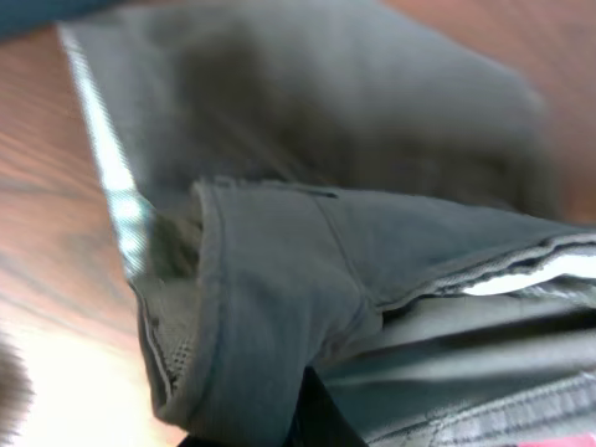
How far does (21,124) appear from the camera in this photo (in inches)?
10.25

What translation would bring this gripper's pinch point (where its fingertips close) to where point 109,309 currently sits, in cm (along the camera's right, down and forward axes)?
(-13.1, 3.0, 19.2)

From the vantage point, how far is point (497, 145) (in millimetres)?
493

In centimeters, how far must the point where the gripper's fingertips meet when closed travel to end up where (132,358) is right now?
24.0

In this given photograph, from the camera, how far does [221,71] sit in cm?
32.9

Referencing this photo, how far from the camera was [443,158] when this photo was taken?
450mm

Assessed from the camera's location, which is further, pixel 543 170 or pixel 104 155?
pixel 543 170

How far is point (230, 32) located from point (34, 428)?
33.3 centimetres

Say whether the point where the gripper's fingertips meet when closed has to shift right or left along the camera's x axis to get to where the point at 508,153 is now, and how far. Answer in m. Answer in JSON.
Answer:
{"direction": "right", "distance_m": 0.260}

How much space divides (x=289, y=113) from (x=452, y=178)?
207 mm

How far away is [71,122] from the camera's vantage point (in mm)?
276

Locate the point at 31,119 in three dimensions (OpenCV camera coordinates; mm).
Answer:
(-184, -72, 263)

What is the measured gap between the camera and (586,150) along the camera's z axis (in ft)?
1.92

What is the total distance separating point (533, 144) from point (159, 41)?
1.515 feet

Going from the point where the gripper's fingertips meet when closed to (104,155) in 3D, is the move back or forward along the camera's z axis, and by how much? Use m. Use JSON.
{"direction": "forward", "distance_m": 0.191}

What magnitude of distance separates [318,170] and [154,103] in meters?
0.15

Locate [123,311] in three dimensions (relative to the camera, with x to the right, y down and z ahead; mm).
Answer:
(-130, 65, 291)

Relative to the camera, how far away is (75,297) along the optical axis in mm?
275

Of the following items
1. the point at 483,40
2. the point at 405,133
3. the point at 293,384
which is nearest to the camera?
the point at 293,384

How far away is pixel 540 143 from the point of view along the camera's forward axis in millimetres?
535

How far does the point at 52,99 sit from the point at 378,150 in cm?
28.6

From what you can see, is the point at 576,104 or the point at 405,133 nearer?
the point at 405,133

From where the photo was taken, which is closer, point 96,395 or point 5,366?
point 5,366

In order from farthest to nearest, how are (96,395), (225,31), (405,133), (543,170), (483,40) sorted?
(543,170) > (483,40) > (405,133) > (225,31) > (96,395)

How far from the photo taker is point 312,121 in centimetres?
36.9

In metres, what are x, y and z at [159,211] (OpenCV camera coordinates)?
(-0.106, -0.009, 0.302)

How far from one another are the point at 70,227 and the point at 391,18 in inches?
14.33
